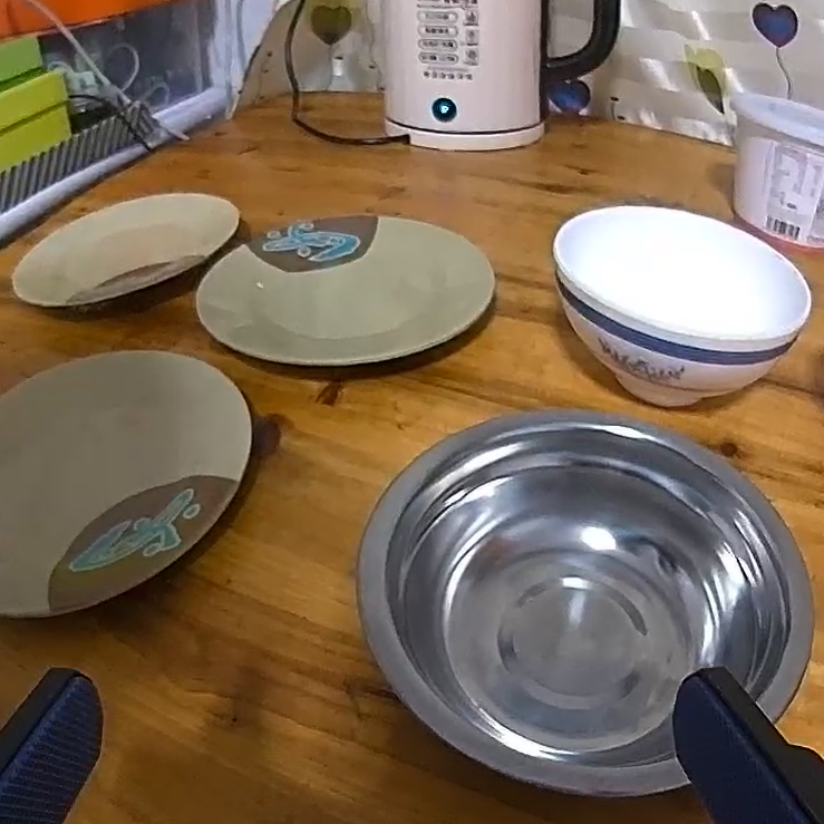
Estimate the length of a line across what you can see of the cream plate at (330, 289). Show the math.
Real size ≈ 15.1 cm
Edges: (199, 290), (493, 290)
Size in pixels = 493 - 199 = 294 px
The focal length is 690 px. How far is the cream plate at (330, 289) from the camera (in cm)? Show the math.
Distance from the camera = focal length * real size / size in pixels = 690 * 15.1 / 294 = 35.4 cm
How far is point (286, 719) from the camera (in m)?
0.195
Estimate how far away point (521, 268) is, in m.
0.376
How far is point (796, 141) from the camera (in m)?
0.348
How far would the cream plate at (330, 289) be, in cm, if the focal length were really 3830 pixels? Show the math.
Distance from the camera = focal length * real size / size in pixels = 3830 * 15.1 / 294 = 196.7 cm
